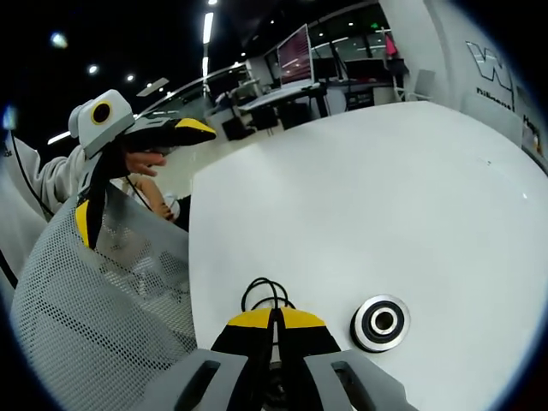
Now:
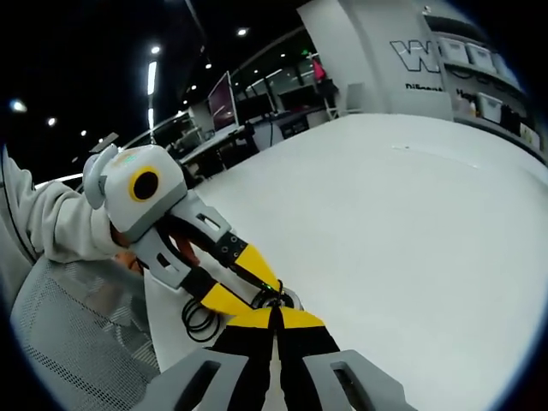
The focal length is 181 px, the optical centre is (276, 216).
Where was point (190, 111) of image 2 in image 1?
[247, 64]
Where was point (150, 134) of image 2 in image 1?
[203, 81]
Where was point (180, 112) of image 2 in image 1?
[236, 63]
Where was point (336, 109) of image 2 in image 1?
[404, 90]
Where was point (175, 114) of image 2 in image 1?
[231, 65]
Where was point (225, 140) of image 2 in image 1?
[296, 95]
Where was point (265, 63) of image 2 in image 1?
[331, 28]
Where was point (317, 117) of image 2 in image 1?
[383, 93]
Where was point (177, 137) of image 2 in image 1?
[233, 87]
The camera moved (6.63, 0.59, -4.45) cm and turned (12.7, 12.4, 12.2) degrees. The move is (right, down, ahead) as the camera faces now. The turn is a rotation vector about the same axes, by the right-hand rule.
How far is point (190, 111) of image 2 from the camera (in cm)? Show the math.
Match in image 1: (247, 64)
Lens distortion: too large to triangulate
Depth ≈ 401.7 cm
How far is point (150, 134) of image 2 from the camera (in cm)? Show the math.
Match in image 1: (203, 81)
Lens distortion: too large to triangulate
Depth ≈ 372.6 cm
